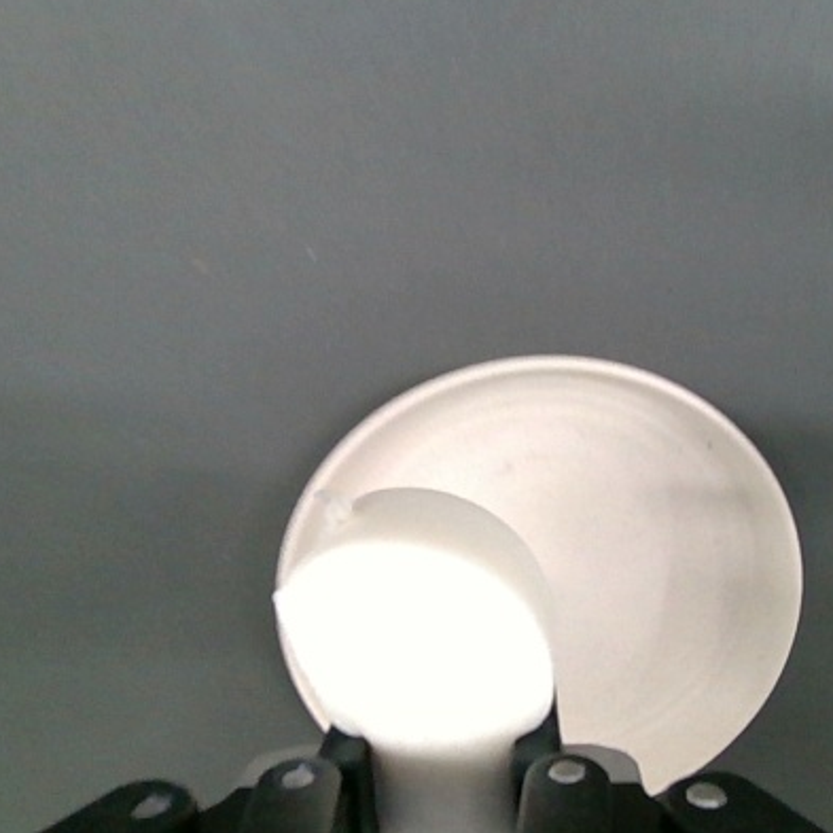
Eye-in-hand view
gap fingertips the bun seen at 422,653:
49mm.
lateral move to align with the plate seen at 670,537:
76mm right.
forward gap from the gripper tips along the tool axis to the plate seen at 670,537:
166mm.
wrist frame vert delta from the gripper axis to the plate seen at 670,537:
8mm up.
